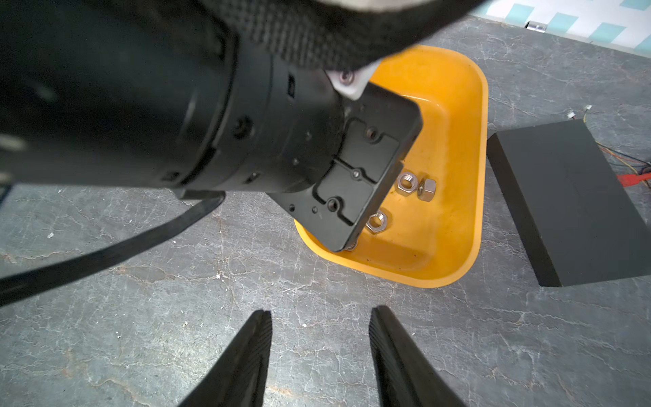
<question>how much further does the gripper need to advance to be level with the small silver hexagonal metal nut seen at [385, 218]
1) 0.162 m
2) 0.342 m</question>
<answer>1</answer>
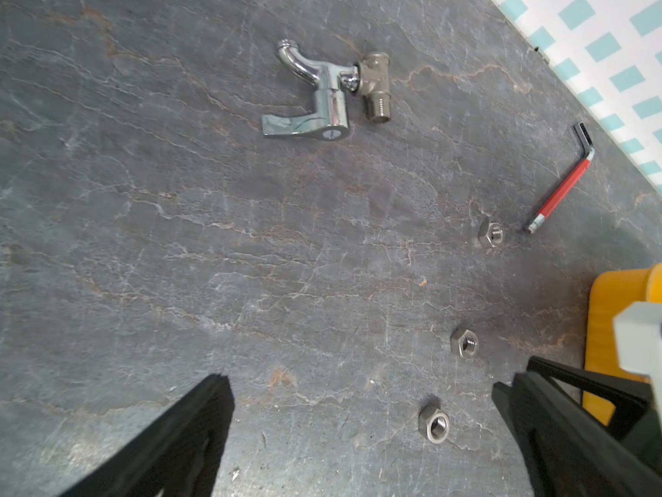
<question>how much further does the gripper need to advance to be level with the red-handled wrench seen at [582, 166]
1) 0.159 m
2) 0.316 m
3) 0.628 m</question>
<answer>2</answer>
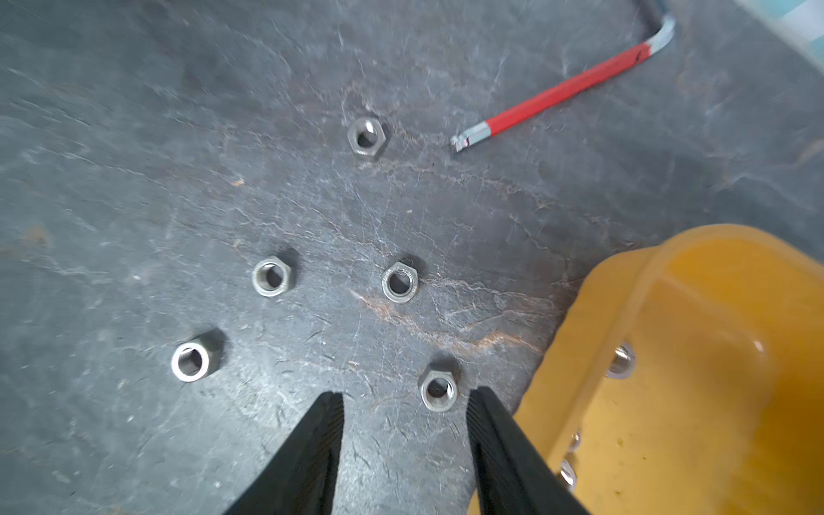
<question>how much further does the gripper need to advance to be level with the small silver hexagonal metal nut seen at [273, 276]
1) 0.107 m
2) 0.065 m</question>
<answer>1</answer>
